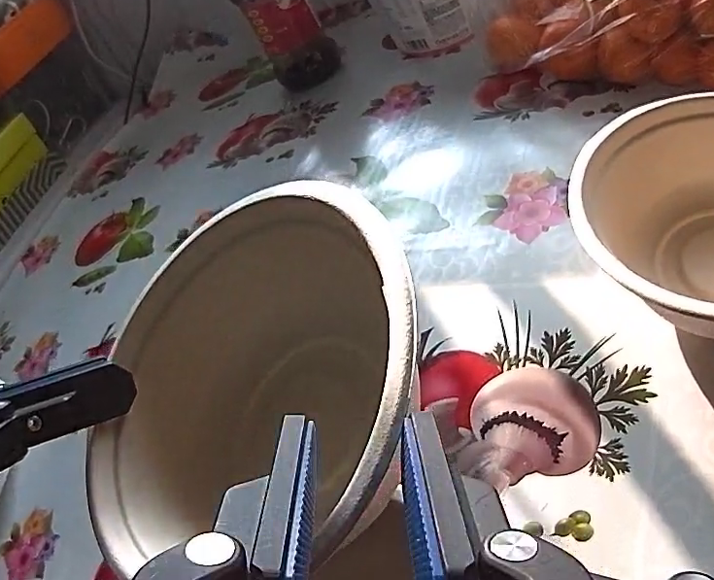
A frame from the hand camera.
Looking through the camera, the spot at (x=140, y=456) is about 19 cm away.
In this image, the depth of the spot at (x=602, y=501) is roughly 19 cm.
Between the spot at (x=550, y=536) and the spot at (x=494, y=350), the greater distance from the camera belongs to the spot at (x=494, y=350).
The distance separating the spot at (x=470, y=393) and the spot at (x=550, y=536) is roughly 7 cm.
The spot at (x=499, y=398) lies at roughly 24 cm from the camera.
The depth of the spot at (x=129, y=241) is 49 cm.
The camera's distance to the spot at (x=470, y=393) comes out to 25 cm.
